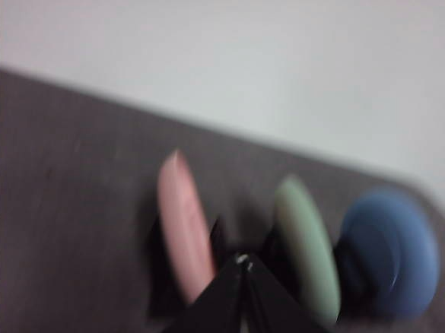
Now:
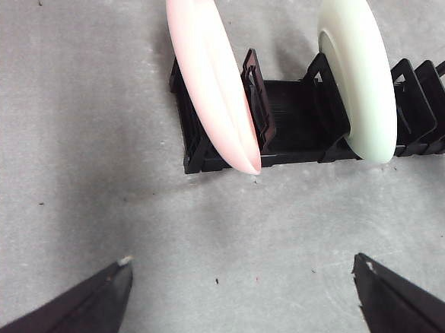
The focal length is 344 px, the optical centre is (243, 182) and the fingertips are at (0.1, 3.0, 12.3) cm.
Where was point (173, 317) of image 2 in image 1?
out of view
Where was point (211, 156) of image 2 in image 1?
[175, 303]
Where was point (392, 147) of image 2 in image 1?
[336, 304]
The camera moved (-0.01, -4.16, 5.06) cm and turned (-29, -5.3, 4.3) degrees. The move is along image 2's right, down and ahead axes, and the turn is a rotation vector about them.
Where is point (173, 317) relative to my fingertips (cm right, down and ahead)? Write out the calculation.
Match in image 1: out of view, so can't triangulate
Depth by eye: about 32.0 cm
Right of the camera: about -6.5 cm
Down from the camera: about 12.4 cm
From the fingertips = (right, down, depth) - fingertips = (-6.5, 12.4, 32.0) - (0.1, 3.0, 12.3) = (-6.6, 9.4, 19.7) cm
If I closed now, would that point be between the fingertips? no
